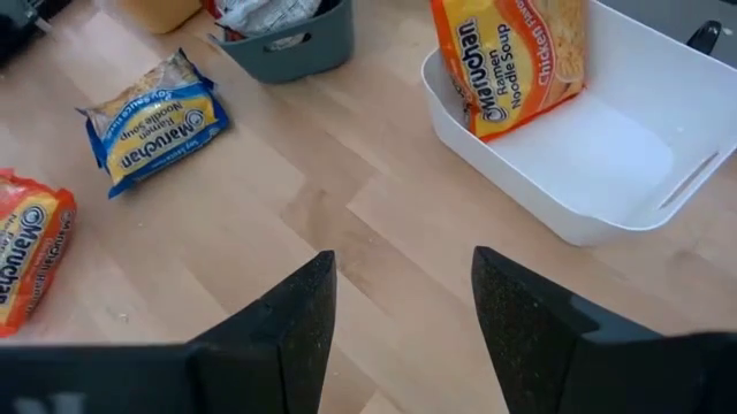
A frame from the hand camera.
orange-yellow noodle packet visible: True
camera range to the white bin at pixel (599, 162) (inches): 13
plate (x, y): Plate not visible
